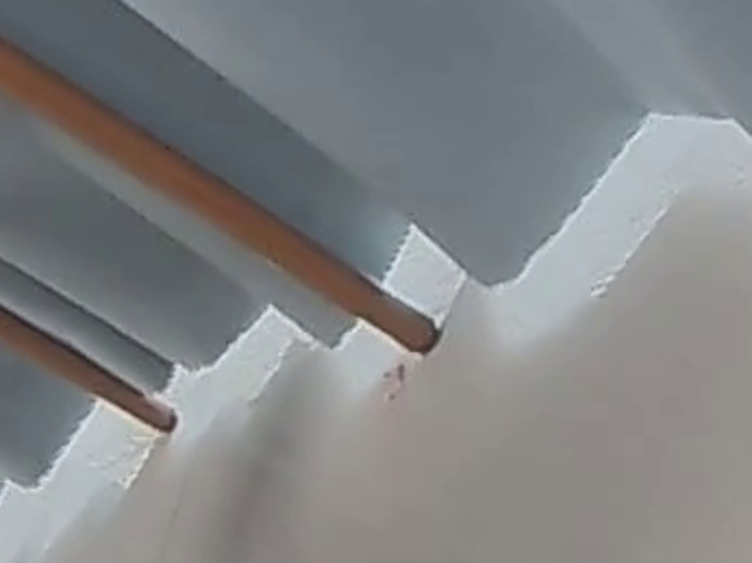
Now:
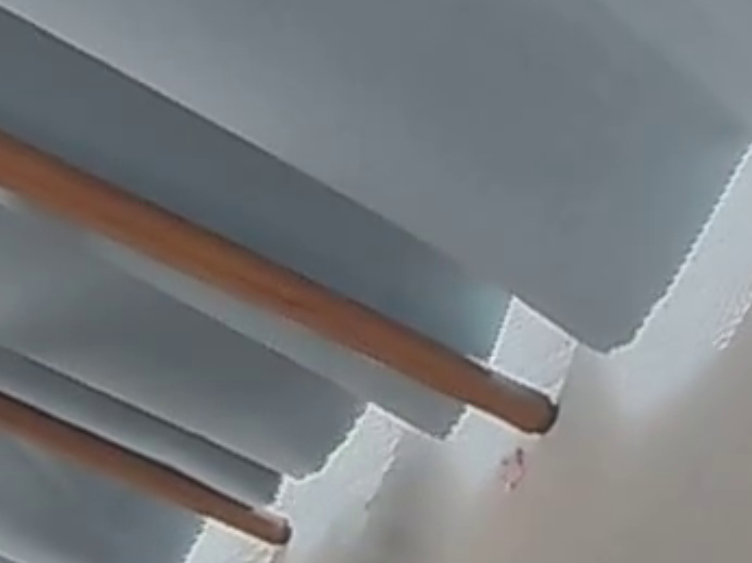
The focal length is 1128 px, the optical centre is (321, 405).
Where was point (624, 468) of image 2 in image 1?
[493, 395]
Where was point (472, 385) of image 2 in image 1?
[366, 302]
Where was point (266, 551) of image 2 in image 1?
[151, 436]
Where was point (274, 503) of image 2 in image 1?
[164, 391]
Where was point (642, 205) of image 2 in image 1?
[541, 162]
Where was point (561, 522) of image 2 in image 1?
[430, 437]
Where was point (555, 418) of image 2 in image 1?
[437, 341]
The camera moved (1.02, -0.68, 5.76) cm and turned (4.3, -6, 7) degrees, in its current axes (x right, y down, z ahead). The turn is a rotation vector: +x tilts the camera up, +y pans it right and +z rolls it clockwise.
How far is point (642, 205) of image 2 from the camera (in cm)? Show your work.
Same point in image 1: (541, 162)
Lens distortion: too large to triangulate
Depth ≈ 57.4 cm
